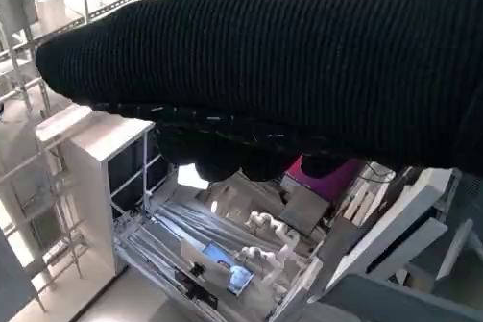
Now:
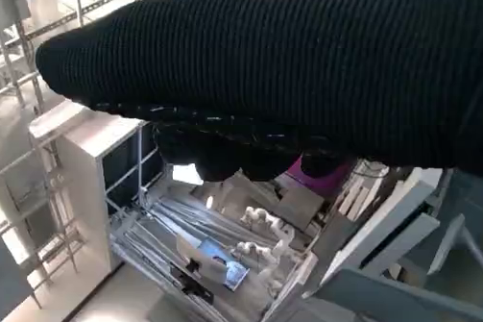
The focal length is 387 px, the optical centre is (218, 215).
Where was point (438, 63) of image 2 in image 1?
on the gripper
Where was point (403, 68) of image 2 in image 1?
on the gripper
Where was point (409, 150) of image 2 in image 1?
on the gripper
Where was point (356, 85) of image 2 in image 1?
on the gripper
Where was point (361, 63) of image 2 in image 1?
on the gripper
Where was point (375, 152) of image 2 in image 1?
on the gripper
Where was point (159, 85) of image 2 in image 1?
on the gripper
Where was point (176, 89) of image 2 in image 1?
on the gripper
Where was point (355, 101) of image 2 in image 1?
on the gripper
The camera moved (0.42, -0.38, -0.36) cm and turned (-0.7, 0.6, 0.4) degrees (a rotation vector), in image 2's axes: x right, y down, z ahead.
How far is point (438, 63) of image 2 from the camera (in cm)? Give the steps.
Same point in image 1: it moves with the camera, so can't triangulate
Estimated depth: about 5.1 cm
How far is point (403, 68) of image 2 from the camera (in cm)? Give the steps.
Same point in image 1: it moves with the camera, so can't triangulate
Estimated depth: about 5.3 cm
